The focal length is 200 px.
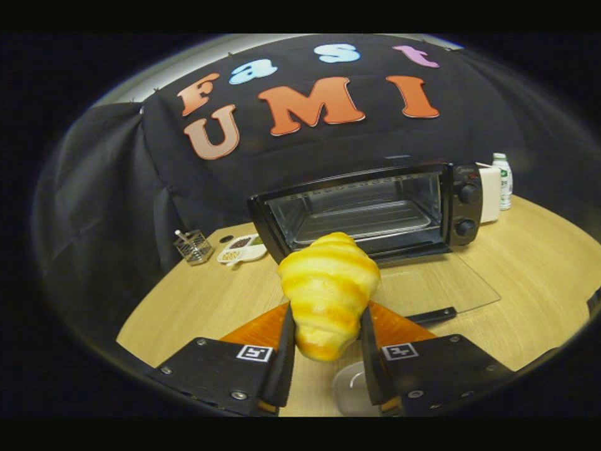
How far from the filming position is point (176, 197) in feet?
3.106

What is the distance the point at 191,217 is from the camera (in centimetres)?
98.5

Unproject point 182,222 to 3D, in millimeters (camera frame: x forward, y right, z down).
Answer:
(986, -666, -25)

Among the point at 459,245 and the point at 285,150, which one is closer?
the point at 459,245

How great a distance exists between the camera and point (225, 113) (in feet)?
2.264

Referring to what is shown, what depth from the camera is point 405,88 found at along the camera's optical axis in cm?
51.1

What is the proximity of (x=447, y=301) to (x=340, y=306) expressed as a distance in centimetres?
19.6

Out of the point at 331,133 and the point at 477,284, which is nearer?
the point at 477,284

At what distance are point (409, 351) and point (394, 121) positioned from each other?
0.800m

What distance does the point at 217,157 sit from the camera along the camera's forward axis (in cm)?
79.8

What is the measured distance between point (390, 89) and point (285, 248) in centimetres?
75.4

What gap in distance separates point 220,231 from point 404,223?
2.510 ft

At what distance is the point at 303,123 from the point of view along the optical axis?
0.673m

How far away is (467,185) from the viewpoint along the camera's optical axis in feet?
0.680

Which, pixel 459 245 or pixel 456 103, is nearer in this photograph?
pixel 459 245

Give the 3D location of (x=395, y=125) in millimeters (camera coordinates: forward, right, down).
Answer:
(605, 339, -437)

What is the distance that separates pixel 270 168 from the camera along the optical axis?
0.785 metres

